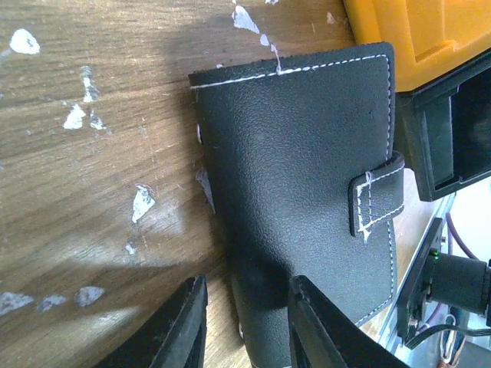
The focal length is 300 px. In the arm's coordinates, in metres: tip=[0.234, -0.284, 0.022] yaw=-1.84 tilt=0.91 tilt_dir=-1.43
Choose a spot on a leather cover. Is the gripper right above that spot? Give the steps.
Leather cover: at (292, 134)
Spot straight below the gripper: (246, 295)
Offset right in the picture ≈ 0.006 m
Offset up in the picture ≈ 0.050 m
Picture right, in the arm's axes = (cos(yaw), sin(yaw)) = (cos(-1.84), sin(-1.84)) = (-0.266, -0.964)
Picture up, in the arm's axes = (-sin(yaw), cos(yaw)) = (0.964, -0.266)
Move = offset right · picture right + offset up · picture up = 0.006 · (-0.266, -0.964) + 0.050 · (0.964, -0.266) = (0.047, -0.019) m
New position = tip + move = (0.234, -0.284) + (0.047, -0.019) = (0.281, -0.303) m
Distance to move = √(0.047² + (-0.019)²) = 0.051 m
Lined up (within 0.02 m)? 0.051 ≥ 0.02, so no
